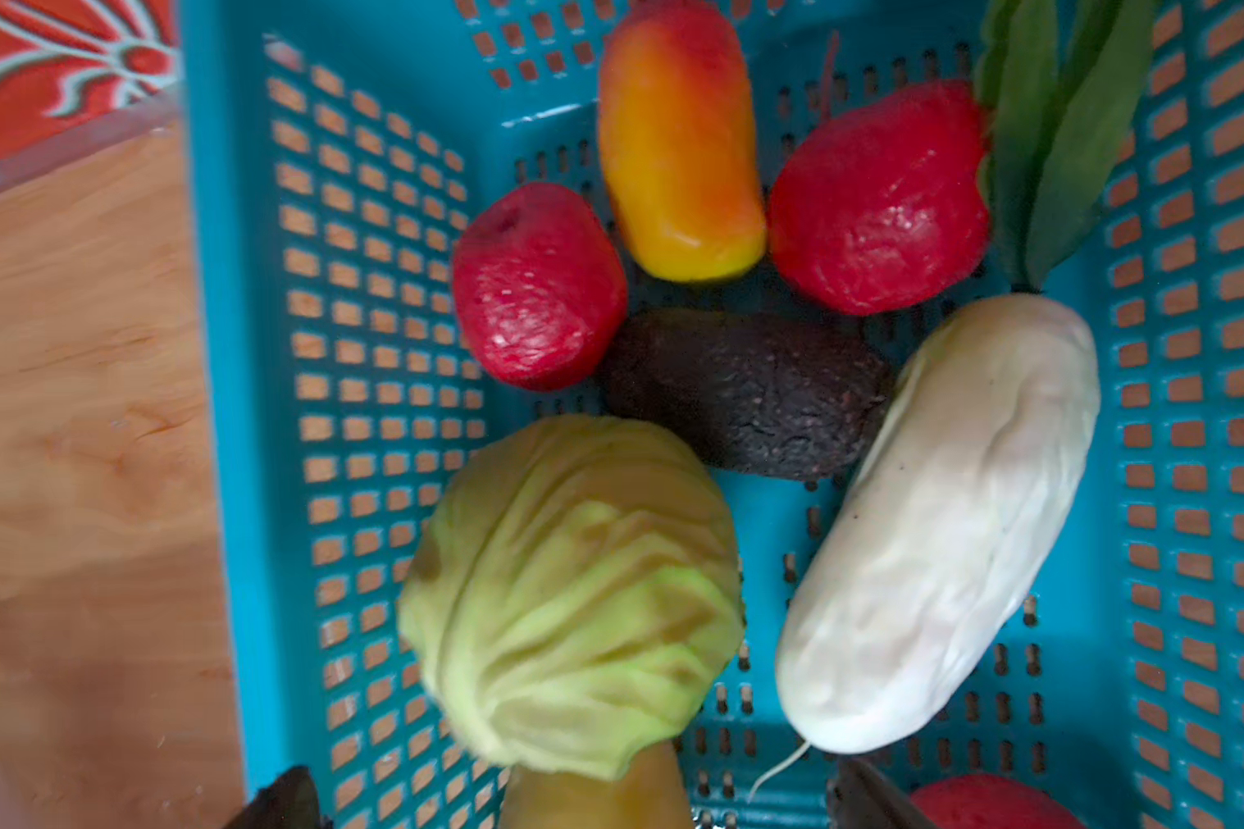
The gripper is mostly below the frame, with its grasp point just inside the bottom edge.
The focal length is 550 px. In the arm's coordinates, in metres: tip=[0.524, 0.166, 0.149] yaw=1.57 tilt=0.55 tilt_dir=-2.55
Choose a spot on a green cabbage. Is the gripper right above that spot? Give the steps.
Green cabbage: at (571, 609)
Where the gripper would land: (618, 706)
Error right in the picture: about -0.009 m
Error up in the picture: about 0.021 m
Picture right, in the arm's axes = (cos(yaw), sin(yaw)) = (cos(1.57), sin(1.57)) = (0.001, 1.000)
Picture up, in the arm's axes = (-sin(yaw), cos(yaw)) = (-1.000, 0.001)
Move = error right * picture right + error up * picture up = -0.009 * (0.001, 1.000) + 0.021 * (-1.000, 0.001) = (-0.021, -0.009) m
New position = tip + move = (0.524, 0.166) + (-0.021, -0.009) = (0.503, 0.157) m
Distance to move = sqrt((-0.021)^2 + (-0.009)^2) = 0.023 m
Lined up (within 0.02 m)? 0.023 >= 0.02, so no
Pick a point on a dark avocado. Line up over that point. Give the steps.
Dark avocado: at (768, 391)
Where the gripper would land: (618, 706)
Error right in the picture: about 0.034 m
Error up in the picture: about 0.071 m
Picture right, in the arm's axes = (cos(yaw), sin(yaw)) = (cos(1.57), sin(1.57)) = (0.001, 1.000)
Picture up, in the arm's axes = (-sin(yaw), cos(yaw)) = (-1.000, 0.001)
Move = error right * picture right + error up * picture up = 0.034 * (0.001, 1.000) + 0.071 * (-1.000, 0.001) = (-0.071, 0.034) m
New position = tip + move = (0.524, 0.166) + (-0.071, 0.034) = (0.453, 0.200) m
Distance to move = sqrt((-0.071)^2 + 0.034^2) = 0.079 m
Lined up to begin with (within 0.02 m)? 0.079 >= 0.02, so no
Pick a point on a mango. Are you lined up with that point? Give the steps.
Mango: at (675, 111)
Where the gripper would land: (618, 706)
Error right in the picture: about 0.008 m
Error up in the picture: about 0.147 m
Picture right, in the arm's axes = (cos(yaw), sin(yaw)) = (cos(1.57), sin(1.57)) = (0.001, 1.000)
Picture up, in the arm's axes = (-sin(yaw), cos(yaw)) = (-1.000, 0.001)
Move = error right * picture right + error up * picture up = 0.008 * (0.001, 1.000) + 0.147 * (-1.000, 0.001) = (-0.147, 0.008) m
New position = tip + move = (0.524, 0.166) + (-0.147, 0.008) = (0.377, 0.174) m
Distance to move = sqrt((-0.147)^2 + 0.008^2) = 0.147 m
Lined up (within 0.02 m)? 0.147 >= 0.02, so no
